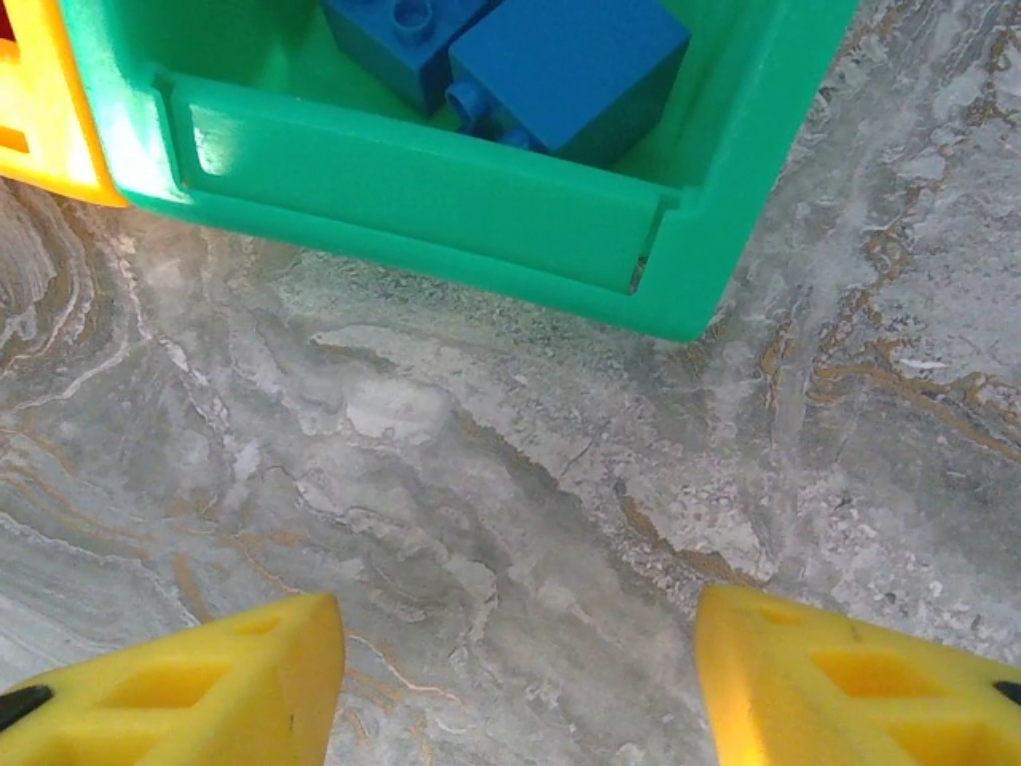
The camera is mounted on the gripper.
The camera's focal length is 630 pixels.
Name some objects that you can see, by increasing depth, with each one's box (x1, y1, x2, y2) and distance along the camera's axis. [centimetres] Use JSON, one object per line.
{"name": "green plastic bin", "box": [61, 0, 857, 340], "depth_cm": 11.2}
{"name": "orange plastic bin", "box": [0, 0, 126, 206], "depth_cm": 12.0}
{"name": "blue toy block", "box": [447, 0, 691, 166], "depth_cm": 12.2}
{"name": "blue toy block", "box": [322, 0, 493, 115], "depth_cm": 13.8}

